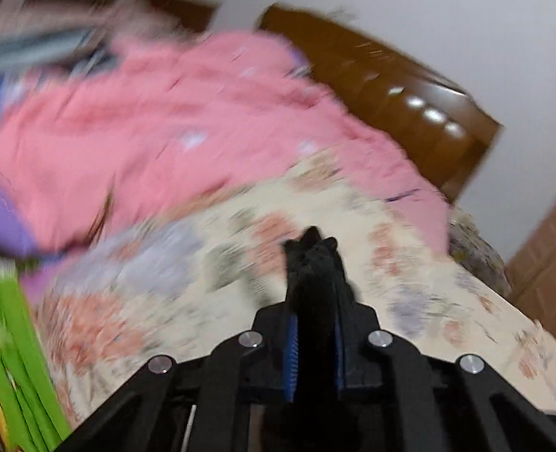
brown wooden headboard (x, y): 396,95
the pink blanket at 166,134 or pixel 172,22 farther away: pixel 172,22
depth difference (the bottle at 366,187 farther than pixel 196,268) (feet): Not in view
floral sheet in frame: Yes
